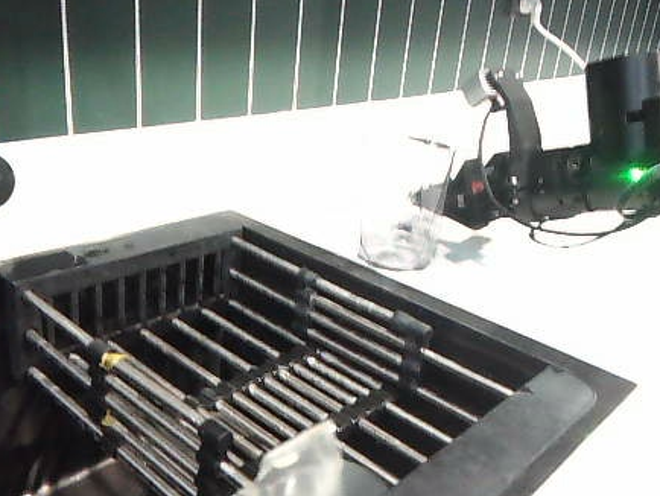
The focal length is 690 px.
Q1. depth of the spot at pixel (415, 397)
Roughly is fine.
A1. About 50 centimeters

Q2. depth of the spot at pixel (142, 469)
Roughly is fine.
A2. About 41 centimeters

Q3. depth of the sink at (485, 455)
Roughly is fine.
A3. About 35 centimeters

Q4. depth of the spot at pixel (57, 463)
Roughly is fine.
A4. About 57 centimeters

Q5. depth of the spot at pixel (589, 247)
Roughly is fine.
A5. About 69 centimeters

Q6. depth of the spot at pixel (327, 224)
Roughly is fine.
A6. About 67 centimeters

